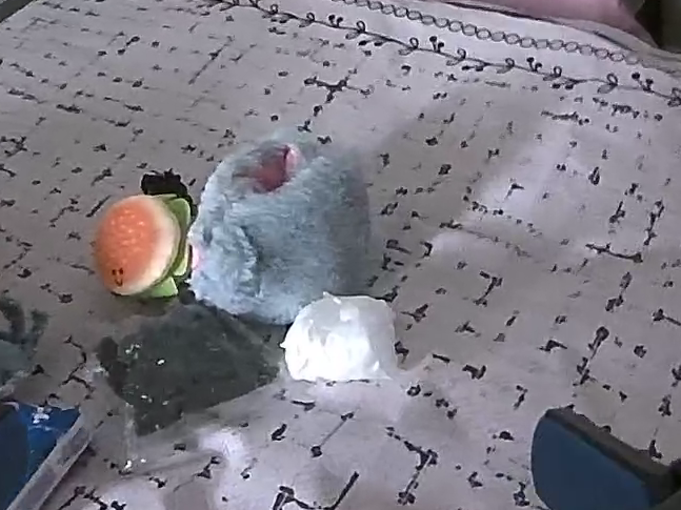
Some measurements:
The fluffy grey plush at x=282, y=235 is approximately 8 centimeters in width.
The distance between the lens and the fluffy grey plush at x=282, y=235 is 35 centimeters.
